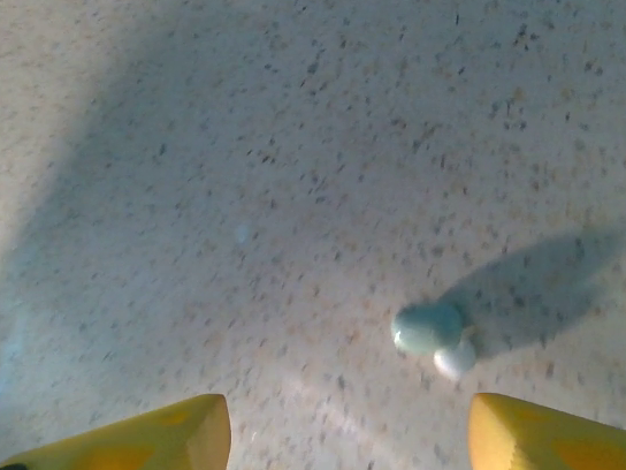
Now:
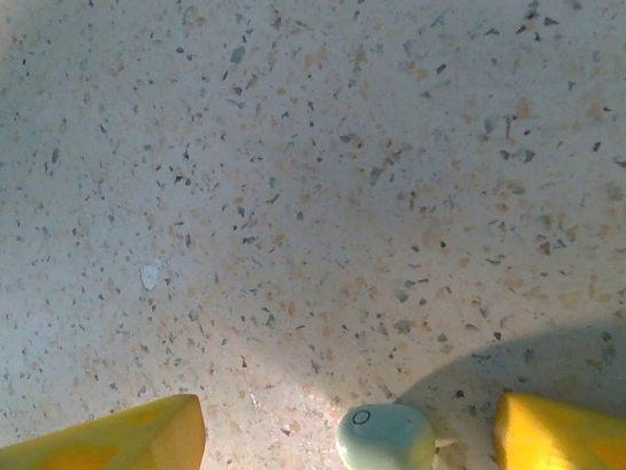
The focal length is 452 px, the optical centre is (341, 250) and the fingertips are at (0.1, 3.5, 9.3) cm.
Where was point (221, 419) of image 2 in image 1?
[298, 336]
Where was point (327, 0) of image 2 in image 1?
[379, 28]
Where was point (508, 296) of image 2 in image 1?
[511, 221]
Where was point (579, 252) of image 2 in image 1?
[558, 187]
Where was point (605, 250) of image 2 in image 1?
[575, 184]
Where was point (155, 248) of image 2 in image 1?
[246, 212]
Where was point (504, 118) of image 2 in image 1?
[505, 101]
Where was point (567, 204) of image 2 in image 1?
[549, 156]
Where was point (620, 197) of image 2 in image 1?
[584, 148]
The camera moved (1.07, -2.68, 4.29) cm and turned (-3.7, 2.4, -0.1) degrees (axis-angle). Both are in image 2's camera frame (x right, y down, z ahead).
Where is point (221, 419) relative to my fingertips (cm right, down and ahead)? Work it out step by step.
In image 1: (298, 336)
Lens distortion: small
Without the rotation = (298, 336) rotated by (3.7, -2.4, 0.1) degrees = (279, 306)
Shift in y = 306 − 419 = -113 px
Pixels from centre = 306 − 250 = 56 px
Depth = (focal length × move down − pixels from centre × move ahead) ÷ shift = (452 × (-2.68) − 56 × 4.29) ÷ (-113) = (-1211.36 − 240.24) ÷ (-113) = -1451.6 ÷ (-113) = 12.8 cm
Right of the camera = (x − centre x) × depth ÷ focal length = (221 − 341) × 12.8 ÷ 452 = -3.4 cm
Down from the camera = (y − centre y) × depth ÷ focal length = (419 − 250) × 12.8 ÷ 452 = 4.8 cm
From the fingertips = (right, down, depth) − fingertips = (-3.4, 4.8, 12.8) − (0.1, 3.5, 9.3) = (-3.5, 1.3, 3.5) cm
Is that point where the fingertips would close? no
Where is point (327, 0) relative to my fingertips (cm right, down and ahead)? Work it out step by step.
In image 1: (379, 28)
Lens distortion: small
Without the rotation = (379, 28) rotated by (3.7, -2.4, 0.1) degrees = (361, -9)
Shift in x = 361 − 327 = 34 px
Pixels from centre = 361 − 341 = 20 px
Depth = (focal length × move right − pixels from centre × move ahead) ÷ shift = (452 × 1.07 − 20 × 4.29) ÷ 34 = (483.64 − 85.8) ÷ 34 = 397.84 ÷ 34 = 11.7 cm
Right of the camera = (x − centre x) × depth ÷ focal length = (327 − 341) × 11.7 ÷ 452 = -0.4 cm
Down from the camera = (y − centre y) × depth ÷ focal length = (0 − 250) × 11.7 ÷ 452 = -6.5 cm
From the fingertips = (right, down, depth) − fingertips = (-0.4, -6.5, 11.7) − (0.1, 3.5, 9.3) = (-0.5, -10.0, 2.4) cm
Is that point where the fingertips would close? no
